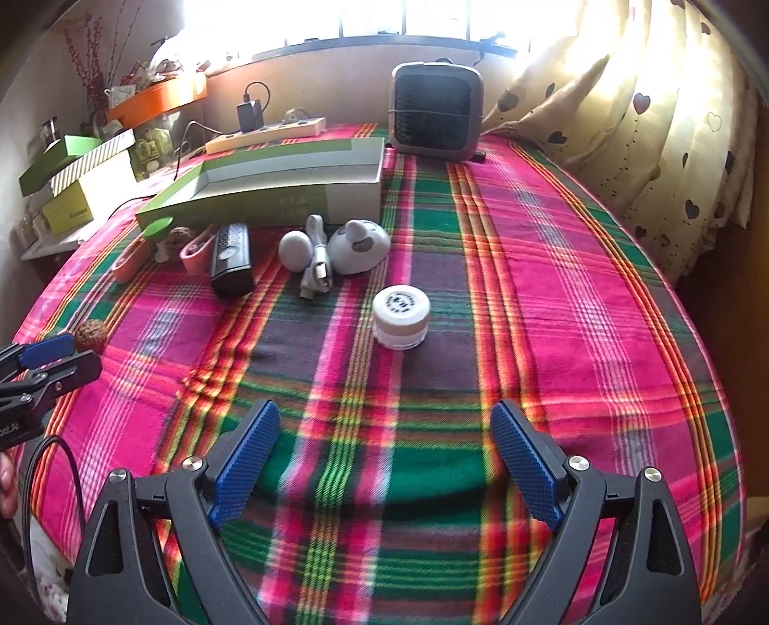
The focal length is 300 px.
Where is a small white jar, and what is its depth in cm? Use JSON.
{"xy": [401, 318], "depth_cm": 13.1}
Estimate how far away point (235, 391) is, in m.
0.126
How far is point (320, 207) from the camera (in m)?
0.207
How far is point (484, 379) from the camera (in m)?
0.130
